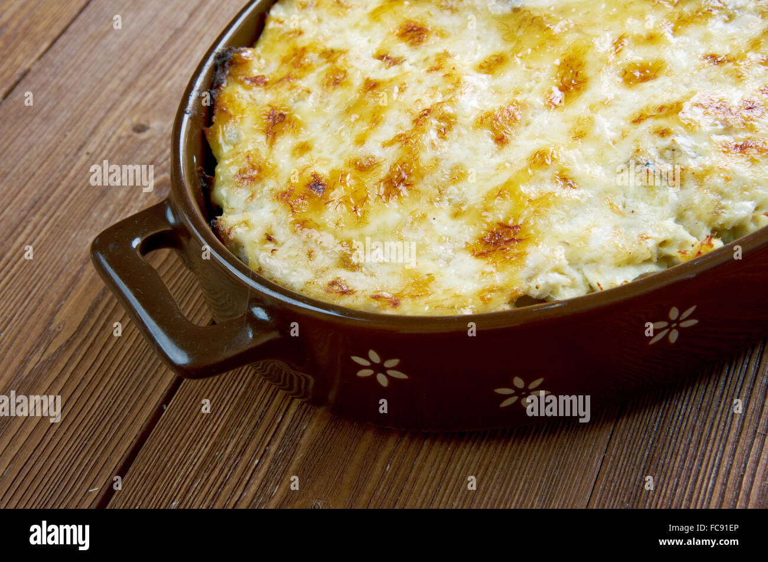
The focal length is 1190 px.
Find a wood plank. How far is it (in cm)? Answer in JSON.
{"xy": [347, 460], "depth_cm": 46.4}
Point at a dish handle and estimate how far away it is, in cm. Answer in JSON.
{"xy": [163, 305], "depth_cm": 43.1}
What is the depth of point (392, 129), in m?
0.470
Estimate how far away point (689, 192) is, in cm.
43.0
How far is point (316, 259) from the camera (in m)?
0.442
